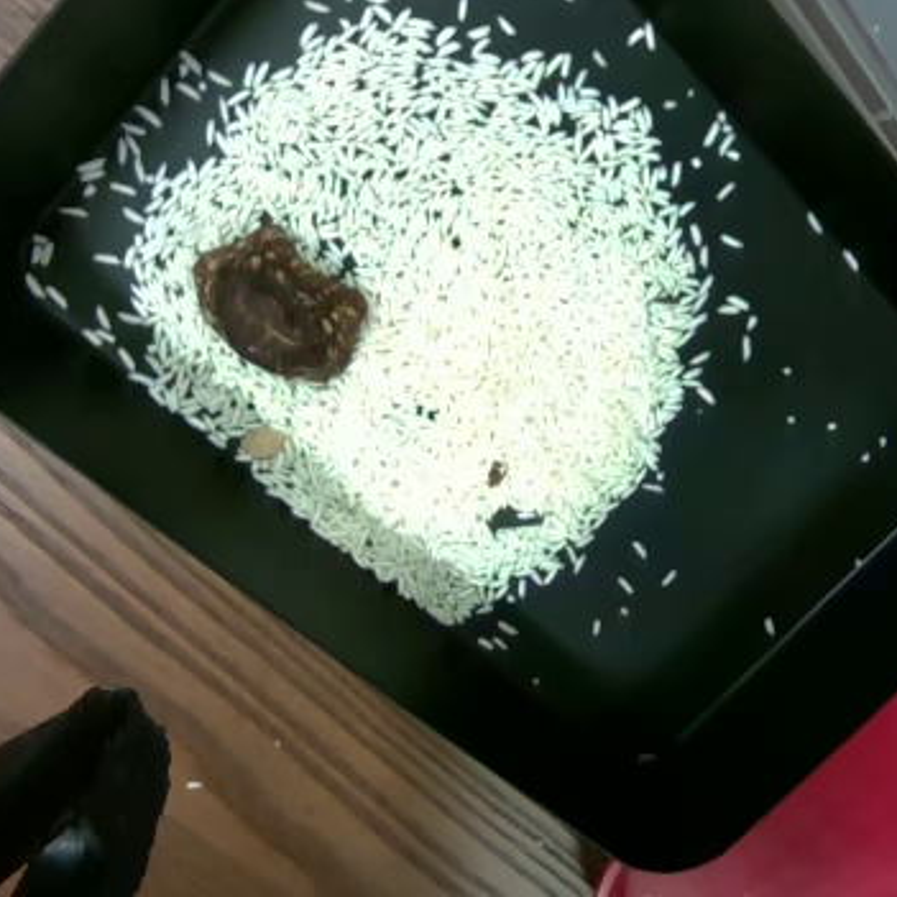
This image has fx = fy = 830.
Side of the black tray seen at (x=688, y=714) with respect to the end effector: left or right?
Right.

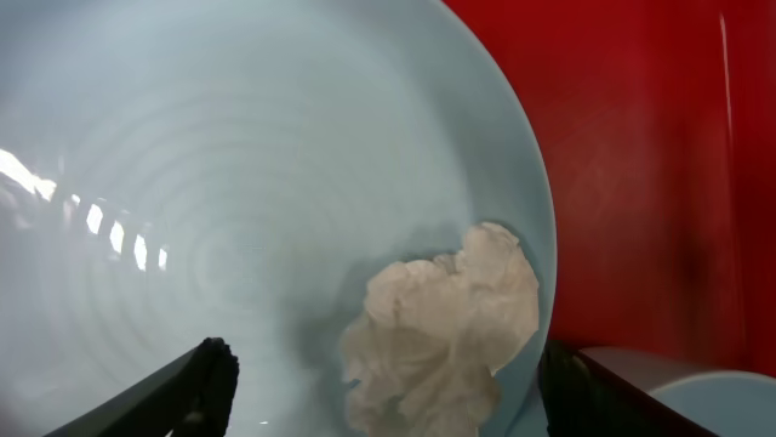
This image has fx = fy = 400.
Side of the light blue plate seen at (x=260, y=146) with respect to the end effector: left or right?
Left.

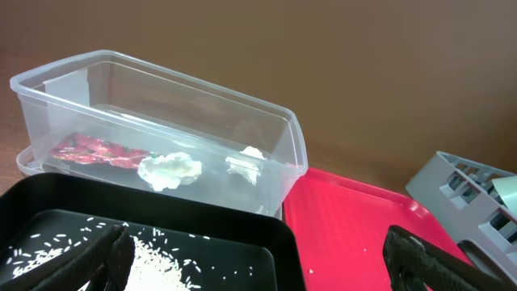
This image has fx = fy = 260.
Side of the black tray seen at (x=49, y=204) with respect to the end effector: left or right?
Left.

